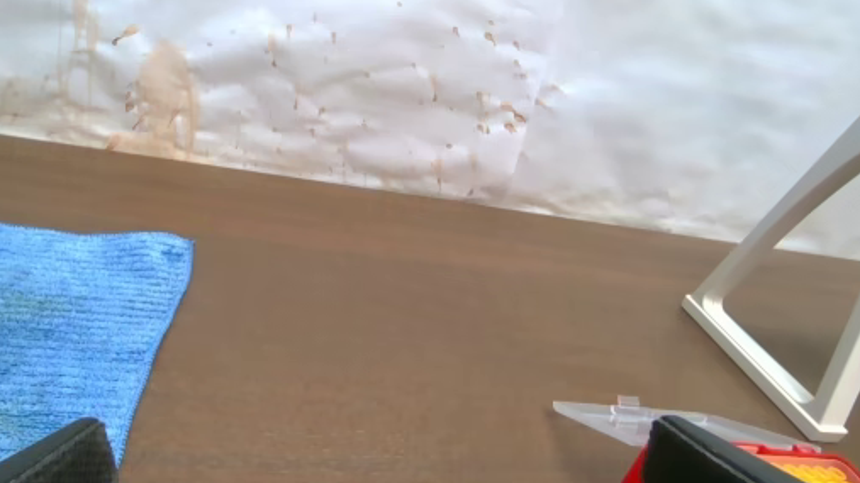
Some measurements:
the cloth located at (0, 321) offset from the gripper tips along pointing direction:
0.196 metres
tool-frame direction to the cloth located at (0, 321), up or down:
down
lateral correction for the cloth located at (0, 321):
left
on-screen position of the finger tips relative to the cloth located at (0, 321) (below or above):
below
